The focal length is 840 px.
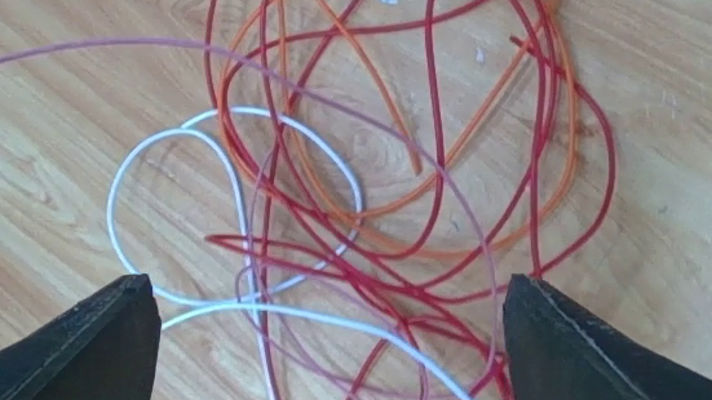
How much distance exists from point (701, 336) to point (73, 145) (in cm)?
23.1

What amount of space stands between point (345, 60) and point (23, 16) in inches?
5.44

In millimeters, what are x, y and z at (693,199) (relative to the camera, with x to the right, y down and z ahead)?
(99, 0, 248)

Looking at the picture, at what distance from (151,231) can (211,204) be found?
0.03 metres

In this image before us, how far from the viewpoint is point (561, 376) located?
0.360ft

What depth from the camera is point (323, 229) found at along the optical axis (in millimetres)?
285

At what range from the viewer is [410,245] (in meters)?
0.28

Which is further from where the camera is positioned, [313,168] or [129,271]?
[129,271]

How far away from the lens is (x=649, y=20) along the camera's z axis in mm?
253

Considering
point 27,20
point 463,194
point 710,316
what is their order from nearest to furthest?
point 710,316, point 463,194, point 27,20

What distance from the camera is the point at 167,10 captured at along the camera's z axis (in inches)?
12.05

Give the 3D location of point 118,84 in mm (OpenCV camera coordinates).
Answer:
(-90, -44, 313)

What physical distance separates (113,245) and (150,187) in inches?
1.08

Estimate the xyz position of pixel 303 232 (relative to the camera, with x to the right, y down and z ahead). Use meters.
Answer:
(-0.019, 0.011, 0.288)

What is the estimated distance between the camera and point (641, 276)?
0.829 ft

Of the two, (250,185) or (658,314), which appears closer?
(658,314)

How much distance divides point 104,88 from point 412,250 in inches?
5.32

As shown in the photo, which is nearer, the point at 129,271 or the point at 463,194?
the point at 463,194

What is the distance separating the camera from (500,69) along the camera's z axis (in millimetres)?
267

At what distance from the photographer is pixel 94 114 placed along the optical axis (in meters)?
0.32

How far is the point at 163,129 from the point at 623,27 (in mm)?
163

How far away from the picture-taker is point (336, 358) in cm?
28.3

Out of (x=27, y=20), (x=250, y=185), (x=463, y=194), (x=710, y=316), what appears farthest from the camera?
(x=27, y=20)
